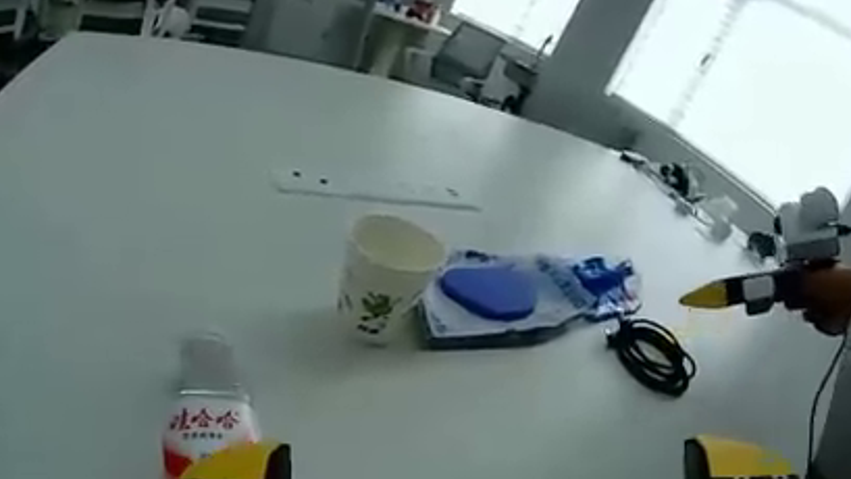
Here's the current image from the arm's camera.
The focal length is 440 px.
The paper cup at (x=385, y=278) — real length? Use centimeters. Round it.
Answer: I'd guess 9 centimeters.
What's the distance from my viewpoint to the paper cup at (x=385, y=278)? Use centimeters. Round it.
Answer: 28 centimeters, roughly.
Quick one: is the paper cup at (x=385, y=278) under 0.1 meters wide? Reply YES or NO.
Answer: YES
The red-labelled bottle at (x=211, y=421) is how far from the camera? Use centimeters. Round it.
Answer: Somewhere near 16 centimeters.
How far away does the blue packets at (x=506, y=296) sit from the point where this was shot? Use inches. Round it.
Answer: 17 inches or so.
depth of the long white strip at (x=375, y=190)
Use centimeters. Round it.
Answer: It's roughly 53 centimeters from the lens.
